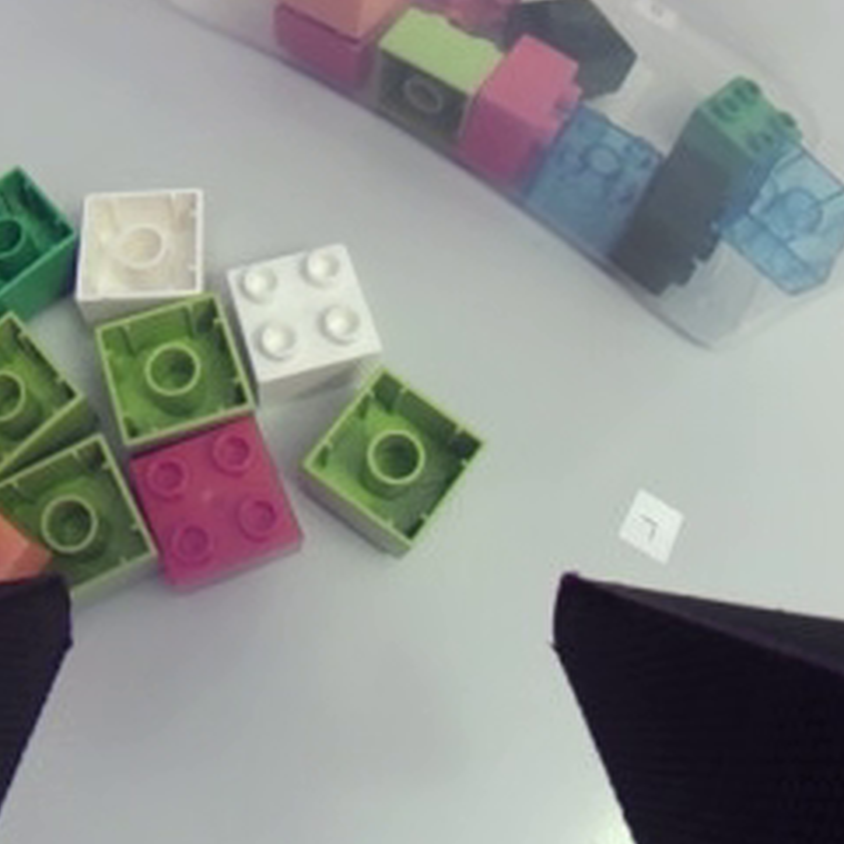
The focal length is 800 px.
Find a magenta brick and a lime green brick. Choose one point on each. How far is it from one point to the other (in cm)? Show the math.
Magenta brick: at (208, 485), depth: about 17.8 cm
Lime green brick: at (397, 450), depth: about 18.9 cm
Offset in the image plane: about 4.4 cm
Depth offset = 18.9 - 17.8 = 1.1 cm
Total distance = sqrt(offset in the image plane^2 + depth offset^2) = sqrt(4.4^2 + 1.1^2) = 4.5 cm
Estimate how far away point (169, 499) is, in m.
0.17
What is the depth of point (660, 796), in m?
0.07
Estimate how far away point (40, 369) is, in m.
0.19
